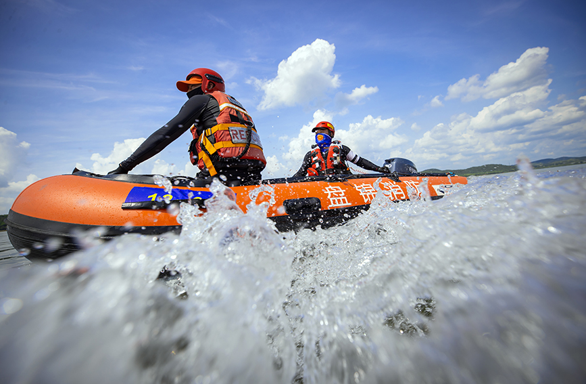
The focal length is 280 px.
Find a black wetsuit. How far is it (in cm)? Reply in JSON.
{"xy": [203, 121], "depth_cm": 193.8}
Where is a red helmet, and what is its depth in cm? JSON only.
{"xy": [204, 79], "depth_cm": 209.0}
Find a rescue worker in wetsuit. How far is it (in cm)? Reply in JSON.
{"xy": [209, 133], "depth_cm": 189.4}
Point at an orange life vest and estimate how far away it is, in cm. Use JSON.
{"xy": [228, 135], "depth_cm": 187.4}
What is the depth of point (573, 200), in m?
0.851
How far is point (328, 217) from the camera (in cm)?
208.1
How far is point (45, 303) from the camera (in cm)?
73.9
